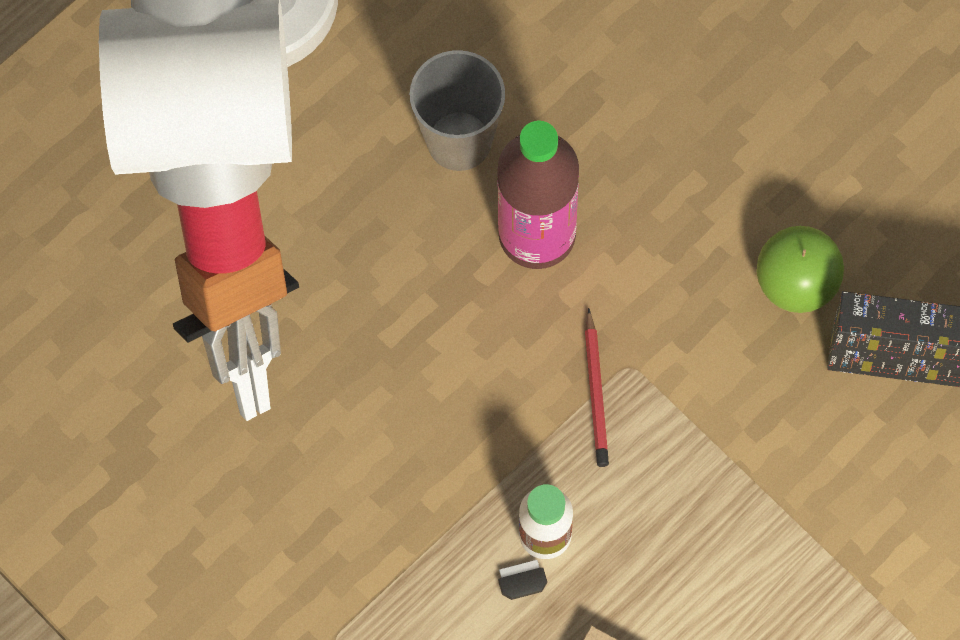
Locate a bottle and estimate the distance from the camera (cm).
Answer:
(537, 197), 267.2 cm

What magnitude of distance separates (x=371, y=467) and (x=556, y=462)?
15.2 cm

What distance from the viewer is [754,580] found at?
8.933ft

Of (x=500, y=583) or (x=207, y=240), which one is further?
(x=500, y=583)

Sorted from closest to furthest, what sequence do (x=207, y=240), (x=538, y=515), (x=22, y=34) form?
(x=207, y=240) < (x=538, y=515) < (x=22, y=34)

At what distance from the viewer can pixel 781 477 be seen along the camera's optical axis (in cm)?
275.2

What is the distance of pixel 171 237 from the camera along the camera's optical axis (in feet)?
9.278

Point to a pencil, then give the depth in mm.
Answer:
(596, 393), 2767 mm

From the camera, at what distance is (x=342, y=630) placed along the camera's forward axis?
271.2 centimetres

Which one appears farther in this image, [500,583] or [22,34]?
[22,34]

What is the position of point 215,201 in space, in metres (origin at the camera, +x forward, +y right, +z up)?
(2.241, -0.177, 0.079)

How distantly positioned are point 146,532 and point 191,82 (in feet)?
2.164

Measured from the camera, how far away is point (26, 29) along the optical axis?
154.48 inches

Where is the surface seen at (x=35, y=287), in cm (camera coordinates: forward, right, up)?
(281.4, -37.3, 2.7)

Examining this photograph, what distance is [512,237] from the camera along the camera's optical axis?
9.074 feet

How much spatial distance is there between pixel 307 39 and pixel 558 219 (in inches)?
11.62

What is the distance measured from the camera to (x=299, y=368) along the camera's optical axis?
2788mm

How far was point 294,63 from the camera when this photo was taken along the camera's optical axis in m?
2.875

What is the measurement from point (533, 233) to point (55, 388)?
16.51 inches
